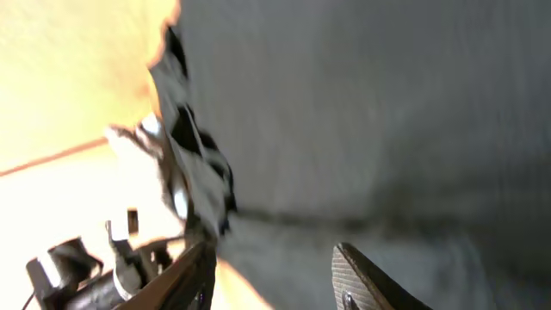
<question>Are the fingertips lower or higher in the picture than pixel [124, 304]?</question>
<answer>Higher</answer>
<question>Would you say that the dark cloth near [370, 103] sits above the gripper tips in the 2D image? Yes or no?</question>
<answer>Yes</answer>
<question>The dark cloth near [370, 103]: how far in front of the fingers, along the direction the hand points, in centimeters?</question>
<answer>4.8 centimeters</answer>
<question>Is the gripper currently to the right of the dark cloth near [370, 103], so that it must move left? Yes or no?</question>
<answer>No</answer>
